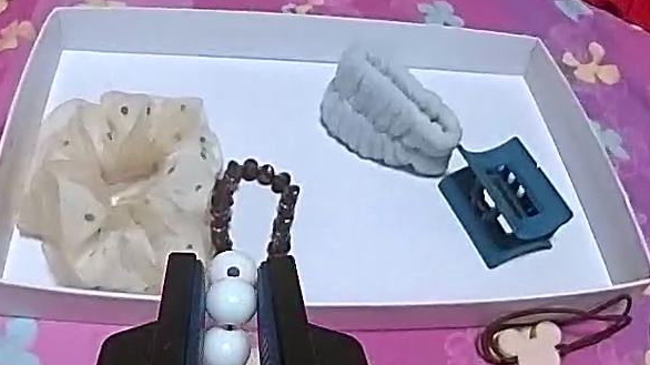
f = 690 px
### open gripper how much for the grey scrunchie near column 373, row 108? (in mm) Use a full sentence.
To grasp the grey scrunchie near column 373, row 108, the gripper must open about 52 millimetres.

